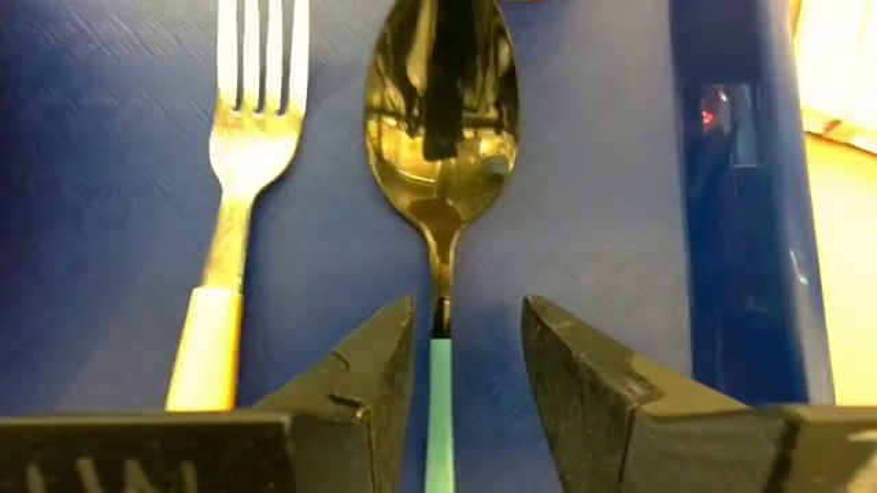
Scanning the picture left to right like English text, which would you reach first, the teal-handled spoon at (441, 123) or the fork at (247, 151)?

the fork

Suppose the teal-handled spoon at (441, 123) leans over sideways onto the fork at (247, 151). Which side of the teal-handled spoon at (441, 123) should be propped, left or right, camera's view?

left

